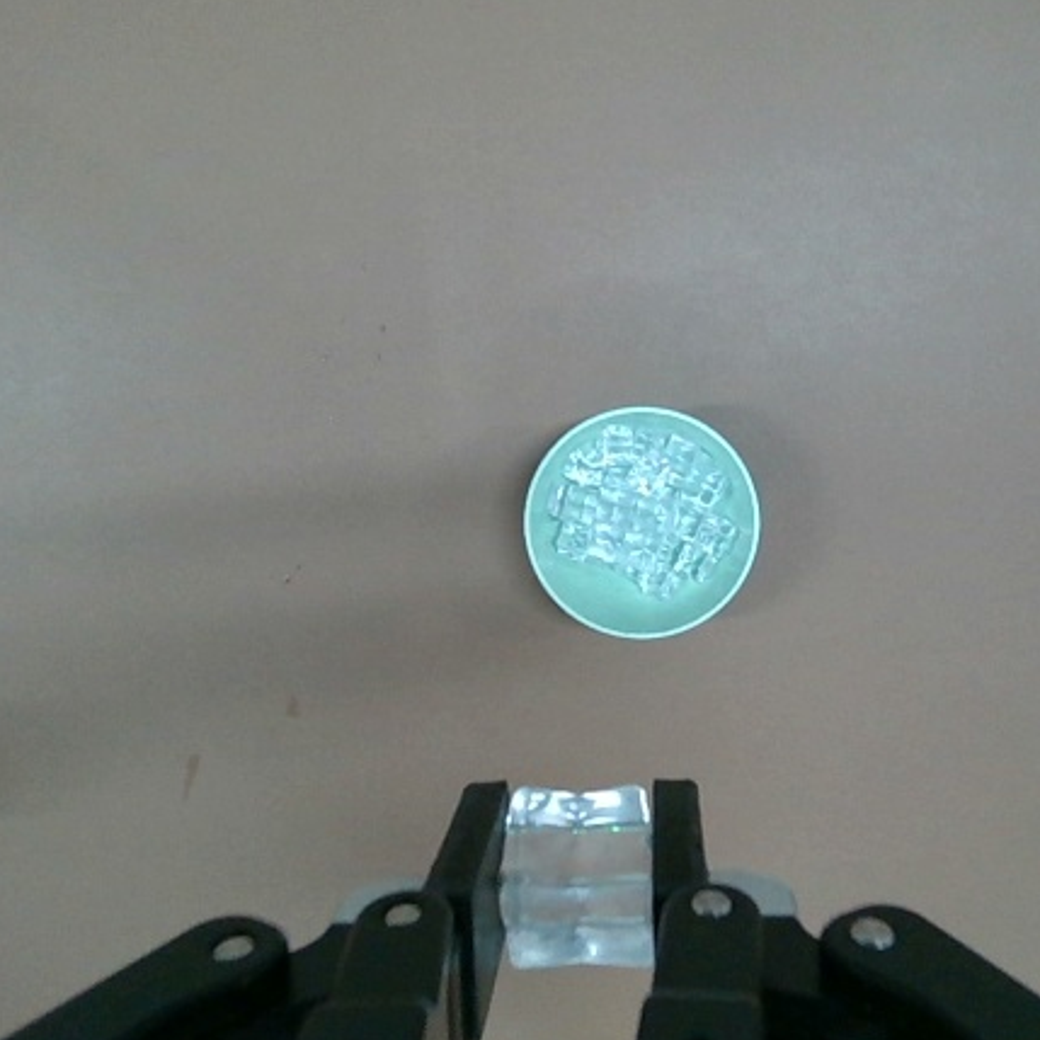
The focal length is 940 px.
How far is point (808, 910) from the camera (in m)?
0.63
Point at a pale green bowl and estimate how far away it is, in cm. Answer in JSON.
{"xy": [595, 595], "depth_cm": 56.6}
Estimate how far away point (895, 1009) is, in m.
0.10
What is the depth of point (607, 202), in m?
0.56
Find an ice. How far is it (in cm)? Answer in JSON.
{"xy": [578, 844], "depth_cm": 14.0}
